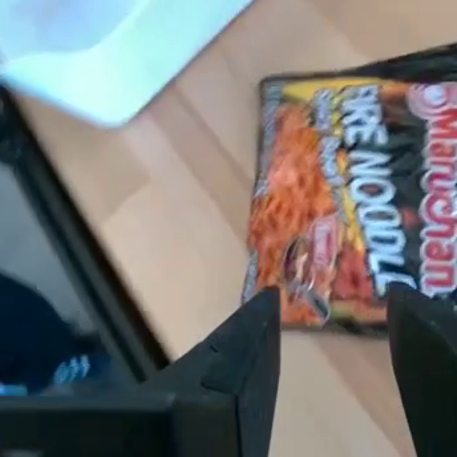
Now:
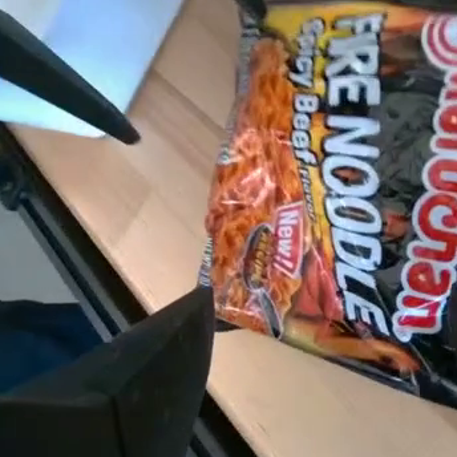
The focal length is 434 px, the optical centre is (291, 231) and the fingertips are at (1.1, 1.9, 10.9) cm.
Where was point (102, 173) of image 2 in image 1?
[103, 154]
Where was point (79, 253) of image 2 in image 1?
[70, 223]
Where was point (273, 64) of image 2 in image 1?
[296, 120]
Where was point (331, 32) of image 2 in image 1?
[340, 96]
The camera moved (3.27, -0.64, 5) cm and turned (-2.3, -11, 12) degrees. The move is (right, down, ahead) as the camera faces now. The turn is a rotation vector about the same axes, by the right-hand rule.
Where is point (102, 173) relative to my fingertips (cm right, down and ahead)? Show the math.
In image 1: (103, 154)
Lens distortion: small
Corrected for the turn = (103, 154) rotated by (2.3, 11, -12) degrees = (181, 172)
Disparity in x = 181 - 102 = 79 px
Pixels from centre = 181 - 291 = -110 px
Depth = (focal length × move right - pixels from centre × move ahead) / disparity = (434 × 3.27 - (-110) × 5) / 79 = (1419.18 - (-550)) / 79 = 1969.18 / 79 = 24.9 cm
Right of the camera = (x - centre x) × depth / focal length = (102 - 291) × 24.9 / 434 = -10.8 cm
Down from the camera = (y - centre y) × depth / focal length = (173 - 231) × 24.9 / 434 = -3.3 cm
From the fingertips = (right, down, depth) - fingertips = (-10.8, -3.3, 24.9) - (1.1, 1.9, 10.9) = (-11.9, -5.2, 14.0) cm
Between the fingers? no
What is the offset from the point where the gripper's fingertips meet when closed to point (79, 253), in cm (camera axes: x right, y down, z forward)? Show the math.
In image 1: (70, 223)
Lens distortion: small
Corrected for the turn = (70, 223) rotated by (2.3, 11, -12) degrees = (167, 241)
Disparity in x = 167 - 79 = 88 px
Pixels from centre = 167 - 291 = -124 px
Depth = (focal length × move right - pixels from centre × move ahead) / disparity = (434 × 3.27 - (-124) × 5) / 88 = (1419.18 - (-620)) / 88 = 2039.18 / 88 = 23.2 cm
Right of the camera = (x - centre x) × depth / focal length = (79 - 291) × 23.2 / 434 = -11.3 cm
Down from the camera = (y - centre y) × depth / focal length = (253 - 231) × 23.2 / 434 = 1.2 cm
From the fingertips = (right, down, depth) - fingertips = (-11.3, 1.2, 23.2) - (1.1, 1.9, 10.9) = (-12.4, -0.7, 12.3) cm
Between the fingers? no
